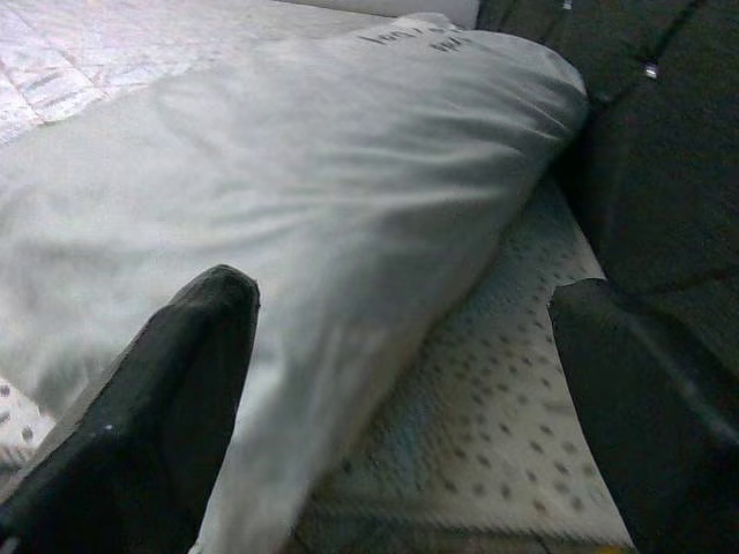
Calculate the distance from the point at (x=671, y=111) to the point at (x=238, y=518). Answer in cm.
42.2
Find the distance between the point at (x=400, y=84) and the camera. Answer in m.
0.347
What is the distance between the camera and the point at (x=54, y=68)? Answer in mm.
712
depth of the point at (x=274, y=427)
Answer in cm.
19.2
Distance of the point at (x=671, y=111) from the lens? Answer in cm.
38.1
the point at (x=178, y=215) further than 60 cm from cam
No
